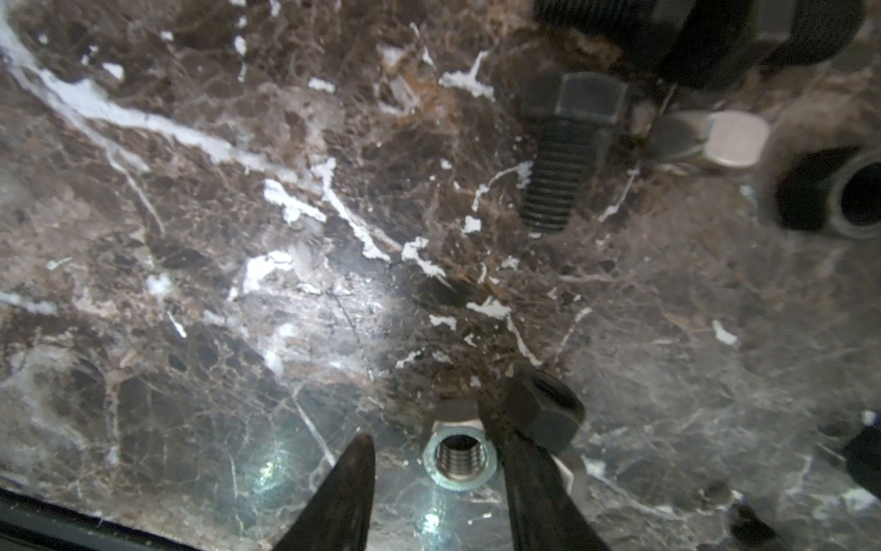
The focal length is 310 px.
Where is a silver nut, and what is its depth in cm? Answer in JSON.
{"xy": [460, 460], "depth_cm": 10.7}
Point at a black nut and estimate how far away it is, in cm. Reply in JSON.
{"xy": [543, 408], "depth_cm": 8.6}
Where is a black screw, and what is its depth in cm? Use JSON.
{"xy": [573, 104], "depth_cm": 6.6}
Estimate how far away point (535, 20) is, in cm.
8.1
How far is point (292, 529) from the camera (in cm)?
6.1
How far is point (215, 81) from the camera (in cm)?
8.8
